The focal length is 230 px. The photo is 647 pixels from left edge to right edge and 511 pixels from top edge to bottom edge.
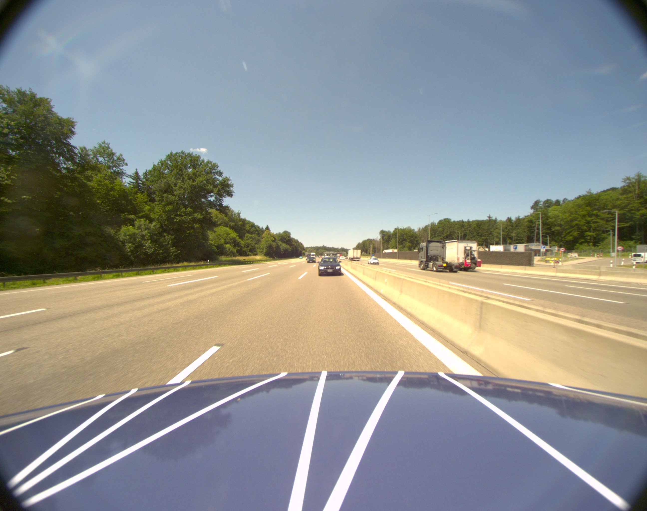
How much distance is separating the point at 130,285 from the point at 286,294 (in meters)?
12.6

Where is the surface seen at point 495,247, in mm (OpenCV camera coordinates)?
(41392, -2549, 54986)

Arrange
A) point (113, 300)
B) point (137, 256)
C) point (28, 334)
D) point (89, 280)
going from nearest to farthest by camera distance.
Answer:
point (28, 334), point (113, 300), point (89, 280), point (137, 256)

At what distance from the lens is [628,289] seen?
14.2 meters

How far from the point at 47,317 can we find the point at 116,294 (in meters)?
4.89

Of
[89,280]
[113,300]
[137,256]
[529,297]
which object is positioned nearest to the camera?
[113,300]

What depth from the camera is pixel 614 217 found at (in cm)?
3198

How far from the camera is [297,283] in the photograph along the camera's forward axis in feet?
46.3

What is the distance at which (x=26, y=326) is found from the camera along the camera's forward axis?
604cm

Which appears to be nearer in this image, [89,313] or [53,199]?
[89,313]

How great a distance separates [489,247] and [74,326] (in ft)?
109

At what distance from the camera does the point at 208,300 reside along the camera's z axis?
9015 mm

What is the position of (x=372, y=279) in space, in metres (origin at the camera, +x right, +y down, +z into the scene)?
(2.32, 1.02, 11.11)

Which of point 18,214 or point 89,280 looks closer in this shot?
point 89,280

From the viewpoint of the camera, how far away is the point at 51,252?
82.1 feet

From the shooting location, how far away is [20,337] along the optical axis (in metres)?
5.09

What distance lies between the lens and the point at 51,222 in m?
26.2

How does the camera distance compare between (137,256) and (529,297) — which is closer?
(529,297)

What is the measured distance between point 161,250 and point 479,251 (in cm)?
4876

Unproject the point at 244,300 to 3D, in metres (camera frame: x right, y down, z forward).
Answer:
(-3.13, 1.66, 8.86)

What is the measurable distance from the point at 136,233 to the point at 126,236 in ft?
7.14

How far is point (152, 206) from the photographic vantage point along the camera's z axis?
5056cm

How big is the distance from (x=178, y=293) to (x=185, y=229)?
4357 centimetres
